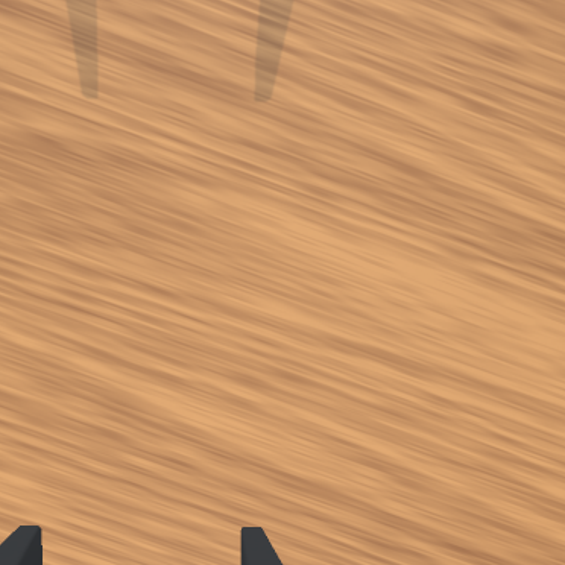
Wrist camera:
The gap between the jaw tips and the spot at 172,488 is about 7.1 centimetres.
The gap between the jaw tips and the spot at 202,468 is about 7.1 centimetres.
